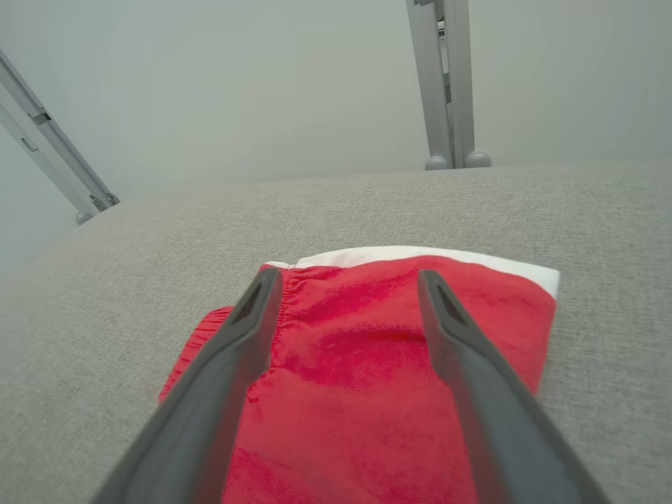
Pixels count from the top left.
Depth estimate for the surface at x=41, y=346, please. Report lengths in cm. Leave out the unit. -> 28.6
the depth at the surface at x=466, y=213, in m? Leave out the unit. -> 0.252
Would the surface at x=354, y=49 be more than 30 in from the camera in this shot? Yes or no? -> No.
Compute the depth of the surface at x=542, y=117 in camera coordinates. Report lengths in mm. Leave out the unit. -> 510
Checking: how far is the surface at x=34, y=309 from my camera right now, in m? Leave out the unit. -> 0.341
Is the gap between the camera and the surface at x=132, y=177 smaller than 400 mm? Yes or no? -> No.
